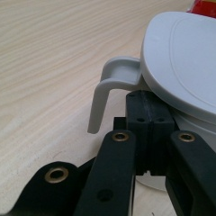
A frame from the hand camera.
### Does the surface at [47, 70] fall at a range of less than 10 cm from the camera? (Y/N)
N.

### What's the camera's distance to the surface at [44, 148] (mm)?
178 mm.

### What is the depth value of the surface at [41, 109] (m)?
0.201 m.

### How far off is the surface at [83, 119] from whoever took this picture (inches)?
7.8 in.

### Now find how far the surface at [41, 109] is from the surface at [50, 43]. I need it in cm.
10.1 cm.

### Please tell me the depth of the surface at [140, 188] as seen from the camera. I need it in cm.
16.2 cm.

